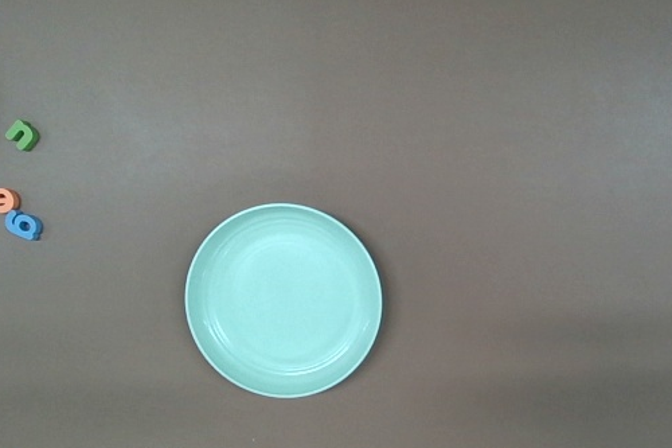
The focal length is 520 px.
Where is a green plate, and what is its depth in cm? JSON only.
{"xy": [284, 287], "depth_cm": 54.0}
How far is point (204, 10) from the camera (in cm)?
51.2
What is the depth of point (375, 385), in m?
0.557
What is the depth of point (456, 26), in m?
0.509
